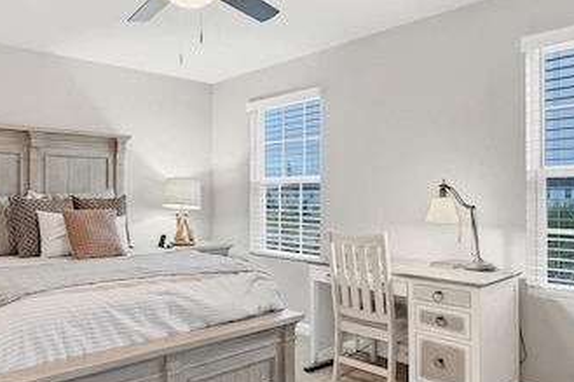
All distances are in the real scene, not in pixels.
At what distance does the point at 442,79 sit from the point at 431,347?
1.77 metres

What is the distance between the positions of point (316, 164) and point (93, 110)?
2079 mm

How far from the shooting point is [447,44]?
351cm

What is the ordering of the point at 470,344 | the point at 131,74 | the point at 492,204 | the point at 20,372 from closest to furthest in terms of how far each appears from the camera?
the point at 20,372, the point at 470,344, the point at 492,204, the point at 131,74

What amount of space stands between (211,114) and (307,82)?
4.47 feet

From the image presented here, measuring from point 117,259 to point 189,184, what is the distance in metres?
1.73

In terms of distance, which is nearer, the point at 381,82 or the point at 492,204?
the point at 492,204

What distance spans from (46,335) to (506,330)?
98.1 inches

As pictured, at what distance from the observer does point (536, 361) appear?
313 cm

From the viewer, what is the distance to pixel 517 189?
10.5 ft

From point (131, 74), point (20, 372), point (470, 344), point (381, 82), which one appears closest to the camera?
point (20, 372)

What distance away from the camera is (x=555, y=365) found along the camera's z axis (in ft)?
10.0

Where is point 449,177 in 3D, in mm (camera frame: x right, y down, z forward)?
(1067, -95, 3504)

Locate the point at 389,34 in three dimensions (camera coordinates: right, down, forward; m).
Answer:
(0.74, -1.17, 3.82)

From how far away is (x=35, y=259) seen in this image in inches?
122

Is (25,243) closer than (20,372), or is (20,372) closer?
(20,372)

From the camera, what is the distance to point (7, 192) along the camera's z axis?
12.3 feet

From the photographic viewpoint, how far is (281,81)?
15.2 feet

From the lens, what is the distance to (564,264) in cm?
309

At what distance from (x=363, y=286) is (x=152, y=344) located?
1467 millimetres

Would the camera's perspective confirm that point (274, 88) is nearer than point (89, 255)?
No

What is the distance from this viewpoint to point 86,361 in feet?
6.43

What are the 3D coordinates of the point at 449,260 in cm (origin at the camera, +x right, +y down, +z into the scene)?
(105, 46, 344)
